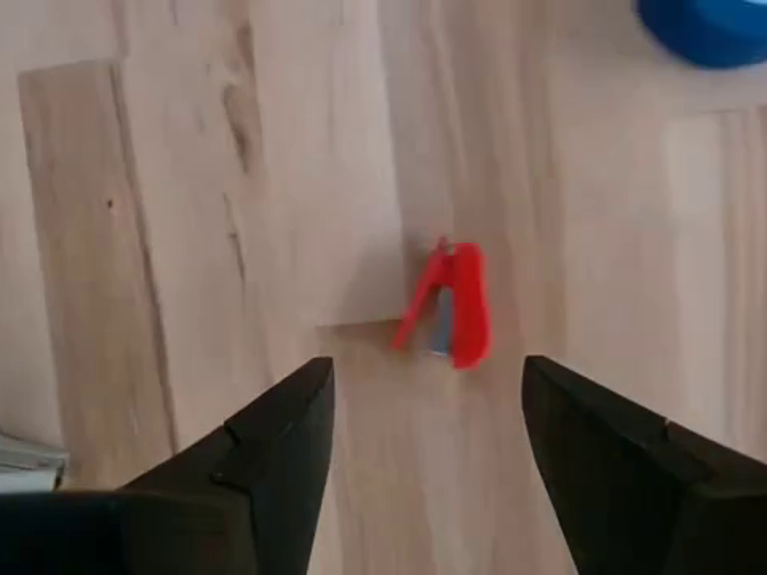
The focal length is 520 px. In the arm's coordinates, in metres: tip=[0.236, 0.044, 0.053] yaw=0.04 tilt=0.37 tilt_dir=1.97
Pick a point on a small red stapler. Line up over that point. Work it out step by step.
Small red stapler: at (449, 325)
Where the gripper would land: (443, 341)
Offset right in the picture ≈ 0.001 m
Offset up in the picture ≈ 0.005 m
Picture right, in the arm's axes = (cos(yaw), sin(yaw)) = (cos(0.04), sin(0.04)) = (0.999, 0.040)
Picture up, in the arm's axes = (-sin(yaw), cos(yaw)) = (-0.040, 0.999)
Move = offset right * picture right + offset up * picture up = 0.001 * (0.999, 0.040) + 0.005 * (-0.040, 0.999) = (0.001, 0.005) m
Target = tip + move = (0.236, 0.044) + (0.001, 0.005) = (0.237, 0.049) m
Distance to move = sqrt(0.001^2 + 0.005^2) = 0.005 m
Already lined up (within 0.02 m)? 0.005 < 0.02, so yes
